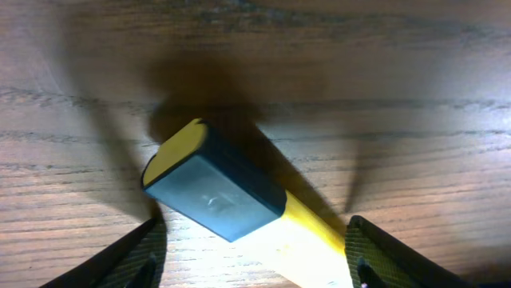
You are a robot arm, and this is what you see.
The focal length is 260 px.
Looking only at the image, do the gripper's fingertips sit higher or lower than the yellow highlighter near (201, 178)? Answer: lower
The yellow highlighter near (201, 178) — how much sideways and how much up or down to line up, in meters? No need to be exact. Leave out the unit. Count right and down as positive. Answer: (-0.01, -0.04)
